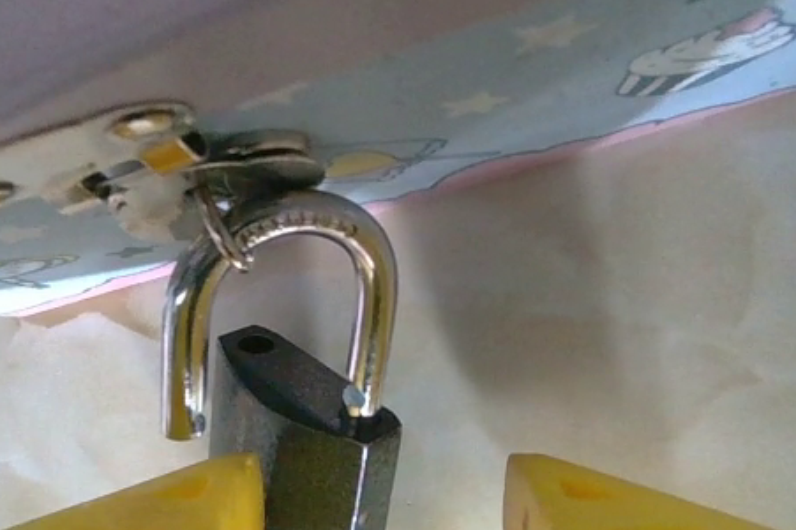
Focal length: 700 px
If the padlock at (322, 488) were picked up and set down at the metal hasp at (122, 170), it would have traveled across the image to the left.
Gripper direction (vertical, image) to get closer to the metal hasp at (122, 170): up.
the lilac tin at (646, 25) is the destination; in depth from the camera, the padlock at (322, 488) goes closer
